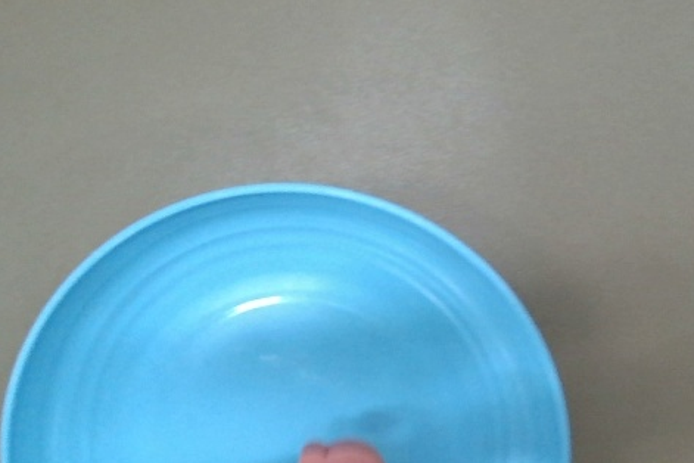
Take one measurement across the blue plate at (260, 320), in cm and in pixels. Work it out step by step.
Physical size ≈ 18.8 cm
Edge pixels: (7, 398), (557, 380)
Size in the image = √((557 - 7)² + (398 - 380)²) = 550 px
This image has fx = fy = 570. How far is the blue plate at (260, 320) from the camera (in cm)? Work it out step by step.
Depth = focal length · physical size / size in the image = 570 · 18.8 / 550 = 19.5 cm
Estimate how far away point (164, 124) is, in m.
0.21
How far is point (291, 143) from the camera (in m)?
0.21
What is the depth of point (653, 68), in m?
0.21
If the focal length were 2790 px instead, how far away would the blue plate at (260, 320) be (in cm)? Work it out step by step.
Depth = focal length · physical size / size in the image = 2790 · 18.8 / 550 = 95.4 cm
